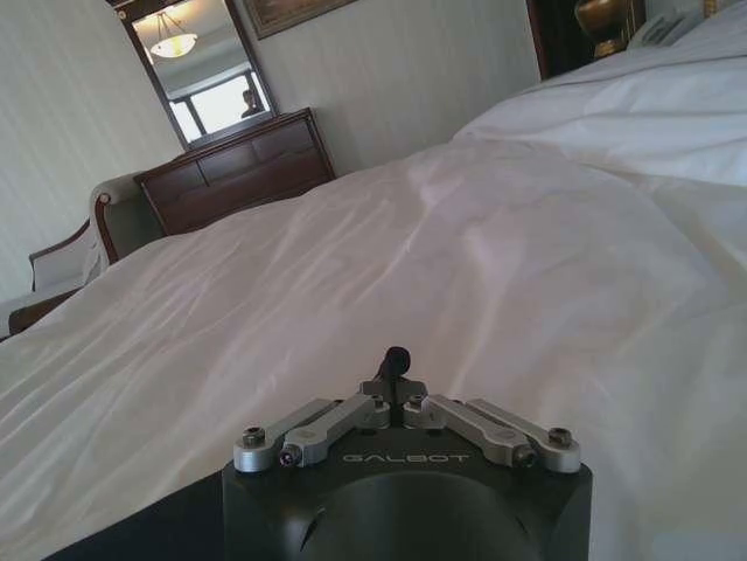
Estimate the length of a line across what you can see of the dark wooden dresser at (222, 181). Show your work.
Real size ~ 113.3 cm
Edge pixels: (153, 208), (321, 143)
Apparent size = sqrt((321 - 153)**2 + (208 - 143)**2) = 180 px
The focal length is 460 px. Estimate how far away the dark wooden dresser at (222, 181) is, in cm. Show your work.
Depth = focal length * real size / apparent size = 460 * 113.3 / 180 = 289.5 cm
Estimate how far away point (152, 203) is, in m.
2.842
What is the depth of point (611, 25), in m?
1.884
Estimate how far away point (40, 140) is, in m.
3.121
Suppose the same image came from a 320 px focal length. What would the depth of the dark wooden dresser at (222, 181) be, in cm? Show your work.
Depth = focal length * real size / apparent size = 320 * 113.3 / 180 = 201.4 cm
